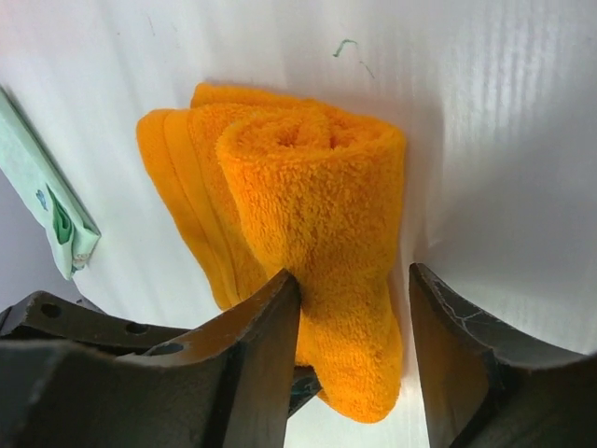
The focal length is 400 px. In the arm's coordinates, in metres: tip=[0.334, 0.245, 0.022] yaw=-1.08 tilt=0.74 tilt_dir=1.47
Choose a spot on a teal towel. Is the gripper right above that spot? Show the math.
Teal towel: at (51, 203)
Going straight down, the gripper lands at: (354, 270)
Error right in the image ~ -0.399 m
Error up in the image ~ -0.091 m (measured parallel to the ground, though from here the point appears above the landing spot)
Image right, in the arm's axes = (cos(yaw), sin(yaw)) = (cos(-1.08), sin(-1.08)) = (0.471, -0.882)
Image up, in the arm's axes = (-sin(yaw), cos(yaw)) = (0.882, 0.471)
Move = error right * image right + error up * image up = -0.399 * (0.471, -0.882) + (-0.091) * (0.882, 0.471) = (-0.268, 0.309) m
Goal = tip + move = (0.334, 0.245) + (-0.268, 0.309) = (0.066, 0.554) m
Distance to move = sqrt((-0.268)**2 + 0.309**2) = 0.409 m
Lined up (within 0.02 m)? 0.409 >= 0.02, so no
